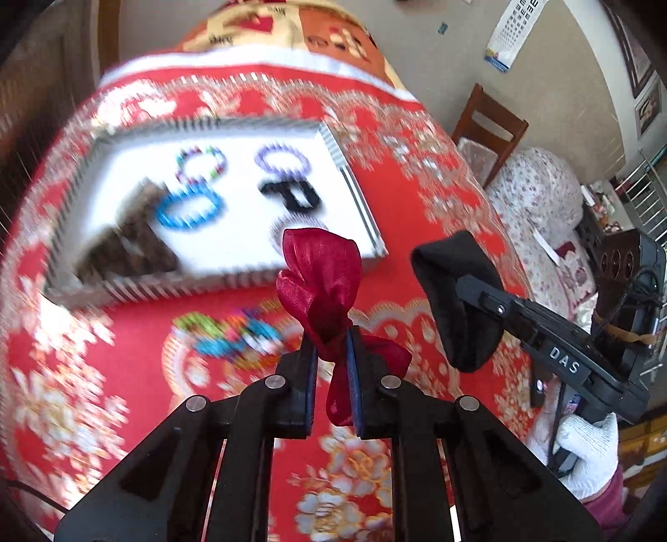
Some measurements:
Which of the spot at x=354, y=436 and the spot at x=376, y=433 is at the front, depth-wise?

spot at x=376, y=433

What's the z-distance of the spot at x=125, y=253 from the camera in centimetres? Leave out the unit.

17

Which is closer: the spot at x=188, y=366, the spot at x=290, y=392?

spot at x=290, y=392

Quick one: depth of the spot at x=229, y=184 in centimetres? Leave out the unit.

26

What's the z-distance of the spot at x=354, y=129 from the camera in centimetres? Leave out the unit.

41

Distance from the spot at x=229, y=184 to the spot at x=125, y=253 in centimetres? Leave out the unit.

14

